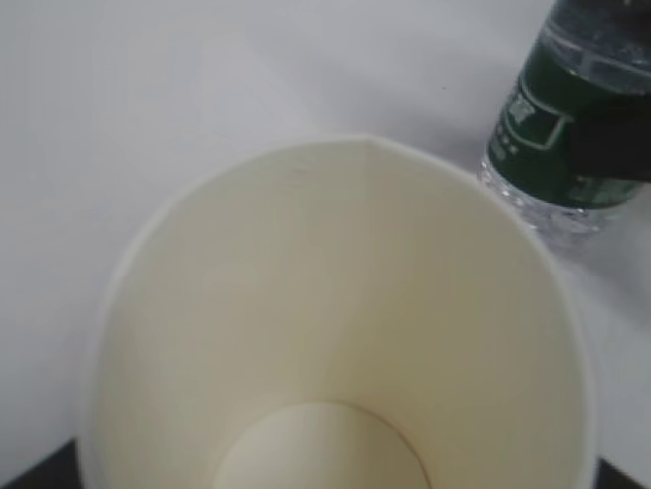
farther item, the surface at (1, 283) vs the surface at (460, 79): The surface at (460, 79).
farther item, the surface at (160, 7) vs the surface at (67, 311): The surface at (160, 7).
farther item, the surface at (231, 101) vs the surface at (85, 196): The surface at (231, 101).
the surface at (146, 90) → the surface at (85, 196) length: 78 millimetres.
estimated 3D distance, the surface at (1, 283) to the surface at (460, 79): 250 millimetres.
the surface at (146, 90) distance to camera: 304 millimetres.
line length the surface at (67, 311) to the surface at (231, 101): 139 millimetres.
